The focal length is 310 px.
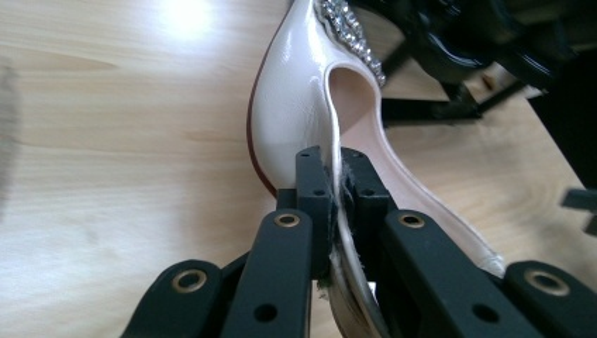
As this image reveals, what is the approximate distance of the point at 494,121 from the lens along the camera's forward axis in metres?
0.460

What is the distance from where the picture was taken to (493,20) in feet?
0.683

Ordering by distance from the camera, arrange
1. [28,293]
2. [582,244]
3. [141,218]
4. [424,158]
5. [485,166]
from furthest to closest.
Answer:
[582,244], [485,166], [424,158], [141,218], [28,293]

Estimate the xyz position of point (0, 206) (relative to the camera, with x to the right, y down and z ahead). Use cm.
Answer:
(-13.6, 1.7, 13.8)

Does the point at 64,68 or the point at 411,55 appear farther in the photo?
the point at 411,55

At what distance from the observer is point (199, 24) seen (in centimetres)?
24.6

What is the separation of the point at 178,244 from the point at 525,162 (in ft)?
1.630

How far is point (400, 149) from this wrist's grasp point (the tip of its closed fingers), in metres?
0.219

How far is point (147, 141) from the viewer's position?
184 millimetres

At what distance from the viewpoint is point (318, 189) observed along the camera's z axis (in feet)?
0.270

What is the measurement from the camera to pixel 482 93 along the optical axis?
476 mm

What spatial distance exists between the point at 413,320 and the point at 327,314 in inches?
5.62

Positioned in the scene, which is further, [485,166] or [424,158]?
[485,166]

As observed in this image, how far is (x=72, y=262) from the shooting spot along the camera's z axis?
0.142 meters

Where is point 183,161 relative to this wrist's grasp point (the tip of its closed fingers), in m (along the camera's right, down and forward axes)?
(-0.081, -0.007, 0.079)

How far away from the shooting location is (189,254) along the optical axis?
169 mm

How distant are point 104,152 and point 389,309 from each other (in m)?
0.167

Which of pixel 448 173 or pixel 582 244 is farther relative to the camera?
pixel 582 244

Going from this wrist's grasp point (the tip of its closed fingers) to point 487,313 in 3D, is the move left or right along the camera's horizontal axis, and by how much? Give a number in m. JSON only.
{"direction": "right", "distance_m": 0.021}

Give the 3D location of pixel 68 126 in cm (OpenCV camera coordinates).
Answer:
(-12.6, -2.4, 16.6)

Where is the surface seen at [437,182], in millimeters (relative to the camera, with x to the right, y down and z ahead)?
(143, 14, 316)

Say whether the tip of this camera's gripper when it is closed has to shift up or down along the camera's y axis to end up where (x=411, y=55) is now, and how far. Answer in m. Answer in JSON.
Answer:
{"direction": "up", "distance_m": 0.084}

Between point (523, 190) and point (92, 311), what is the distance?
480 millimetres

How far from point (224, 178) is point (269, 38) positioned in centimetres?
15.3

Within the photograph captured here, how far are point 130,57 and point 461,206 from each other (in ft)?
1.071

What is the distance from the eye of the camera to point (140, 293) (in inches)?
5.90

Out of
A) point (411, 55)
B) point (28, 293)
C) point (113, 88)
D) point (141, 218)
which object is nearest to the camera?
point (28, 293)
